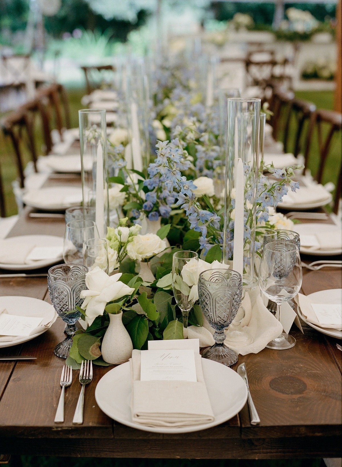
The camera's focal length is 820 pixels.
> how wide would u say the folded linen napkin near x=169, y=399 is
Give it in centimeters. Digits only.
13.3
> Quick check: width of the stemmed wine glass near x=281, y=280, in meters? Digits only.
0.085
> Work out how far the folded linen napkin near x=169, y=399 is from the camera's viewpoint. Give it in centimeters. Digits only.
140.4
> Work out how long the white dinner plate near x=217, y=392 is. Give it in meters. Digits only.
0.265
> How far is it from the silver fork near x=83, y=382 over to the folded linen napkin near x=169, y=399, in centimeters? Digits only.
18.5
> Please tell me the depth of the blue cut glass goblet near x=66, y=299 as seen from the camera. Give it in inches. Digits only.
61.7
